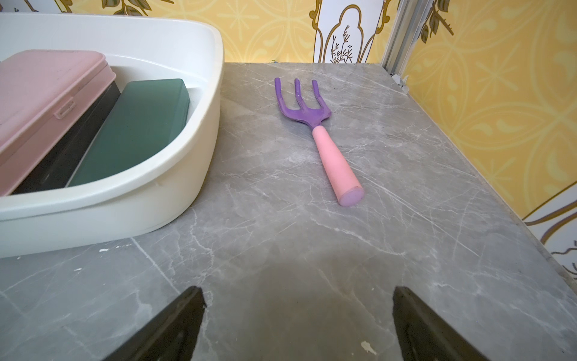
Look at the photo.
Does the pink handle surpass 0.01 meters in width? True or false?
true

Compute the depth of the pink handle in camera coordinates. Tell me briefly.
Roughly 0.191 meters from the viewpoint.

